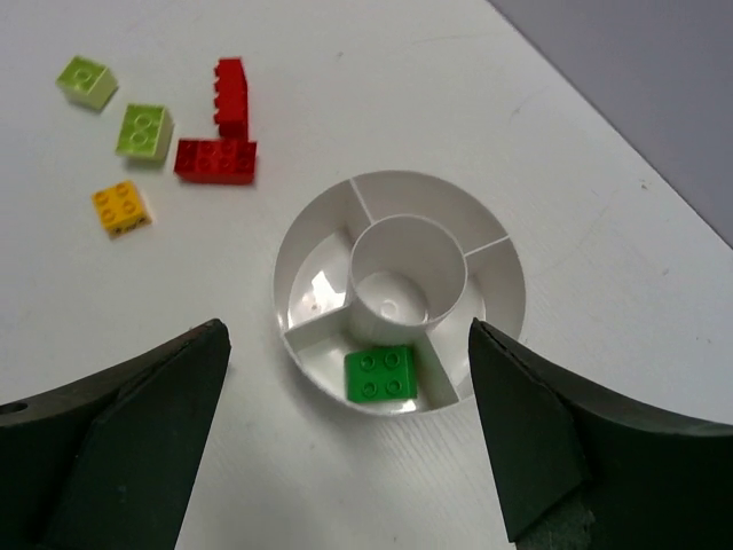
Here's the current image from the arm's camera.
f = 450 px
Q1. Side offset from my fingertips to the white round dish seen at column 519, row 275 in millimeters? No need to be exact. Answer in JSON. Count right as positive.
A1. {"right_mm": 98}

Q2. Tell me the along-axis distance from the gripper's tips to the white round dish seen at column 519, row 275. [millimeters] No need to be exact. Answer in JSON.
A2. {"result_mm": 93}

